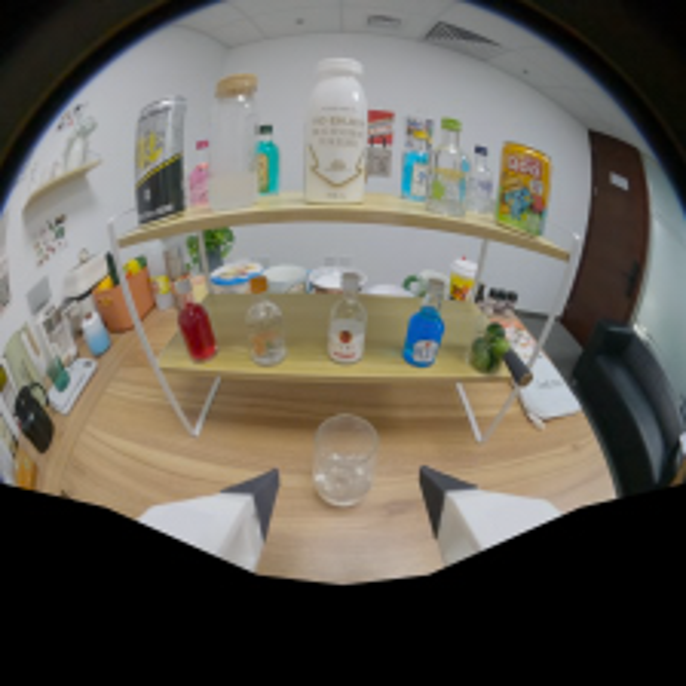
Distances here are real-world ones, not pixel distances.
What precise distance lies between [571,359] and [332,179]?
2647 millimetres

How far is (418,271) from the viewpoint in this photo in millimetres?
2107

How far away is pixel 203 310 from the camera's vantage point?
27.0 centimetres

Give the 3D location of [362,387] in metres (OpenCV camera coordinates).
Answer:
(0.036, 0.079, 0.491)

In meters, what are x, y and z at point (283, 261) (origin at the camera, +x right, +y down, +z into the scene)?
(-0.486, -0.675, 2.065)

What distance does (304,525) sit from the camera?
0.927 feet

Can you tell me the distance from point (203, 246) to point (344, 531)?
1.551 ft

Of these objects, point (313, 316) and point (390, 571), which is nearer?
point (390, 571)

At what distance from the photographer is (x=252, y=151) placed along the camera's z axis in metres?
0.176

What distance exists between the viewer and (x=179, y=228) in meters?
0.182

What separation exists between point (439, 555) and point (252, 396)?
1.314ft

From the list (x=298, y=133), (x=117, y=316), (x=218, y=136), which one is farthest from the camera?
(x=298, y=133)

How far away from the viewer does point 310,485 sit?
1.089 ft

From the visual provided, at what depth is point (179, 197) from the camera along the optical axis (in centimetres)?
19.3

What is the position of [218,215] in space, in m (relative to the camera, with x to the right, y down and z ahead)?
(-0.100, -0.104, 0.180)

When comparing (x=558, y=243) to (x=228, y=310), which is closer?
(x=228, y=310)

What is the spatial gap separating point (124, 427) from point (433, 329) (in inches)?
21.57

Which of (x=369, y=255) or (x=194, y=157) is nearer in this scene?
(x=194, y=157)

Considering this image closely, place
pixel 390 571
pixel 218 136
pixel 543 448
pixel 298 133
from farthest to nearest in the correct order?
1. pixel 298 133
2. pixel 543 448
3. pixel 390 571
4. pixel 218 136

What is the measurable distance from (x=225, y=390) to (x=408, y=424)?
1.107 feet

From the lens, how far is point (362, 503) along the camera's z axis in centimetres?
31.2

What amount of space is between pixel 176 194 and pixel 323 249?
1921 mm

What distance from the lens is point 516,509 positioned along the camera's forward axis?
6.3 centimetres
